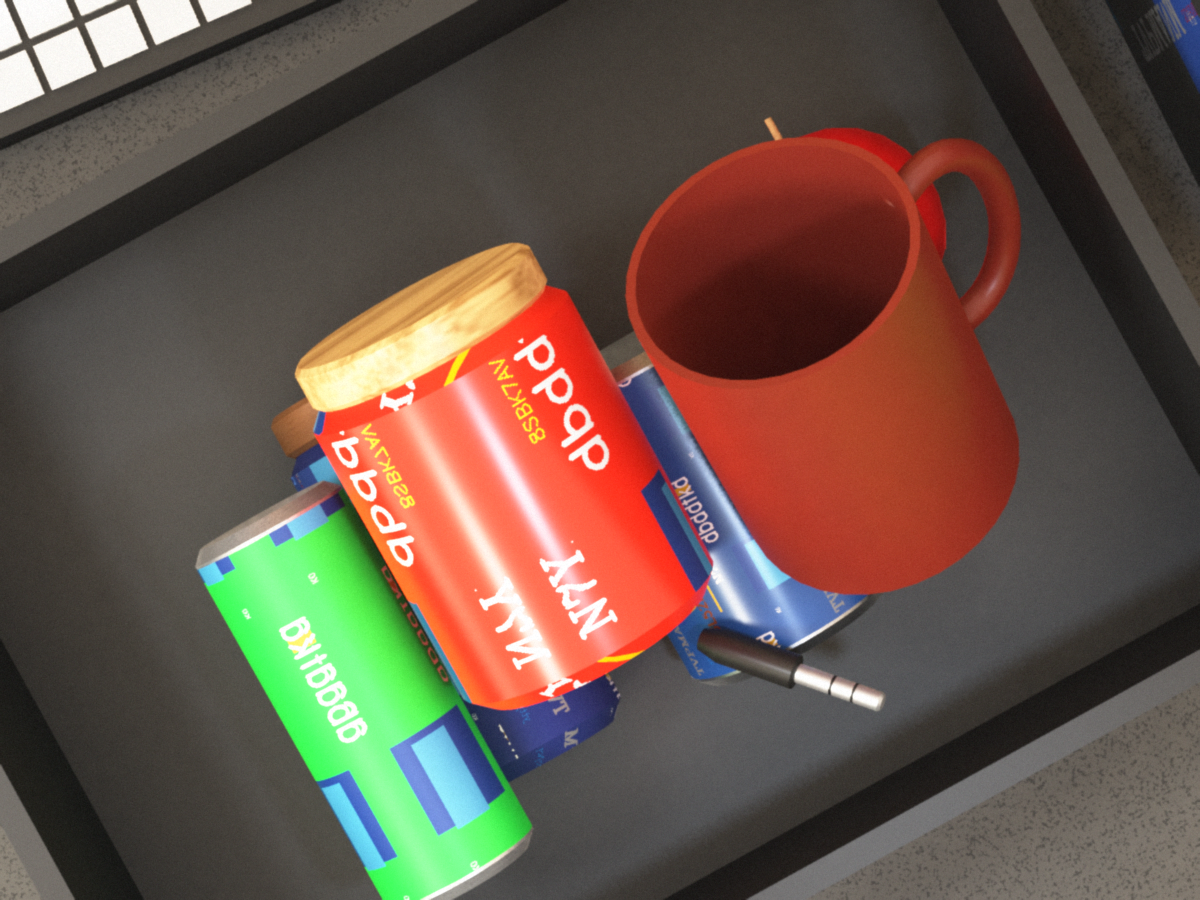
How far does the camera sit from the mug at pixel (860, 421)? Tell me briefly.
Close to 1.084 m.
How far does the camera sit from the can at pixel (365, 697)? Tell me briefly.
Close to 1.177 m.
How far does the camera sit from the surface at (239, 516)? Tell me briefly.
Close to 1.278 m.
How far does the camera sit from the surface at (67, 745)? Tell me briefly.
Close to 1.277 m.
How far does the camera sit from the jar at pixel (505, 479)? Tell me briefly.
Close to 1.122 m.
How far does the camera sit from the plug at pixel (781, 666)? Tell me briefly.
Close to 1.191 m.
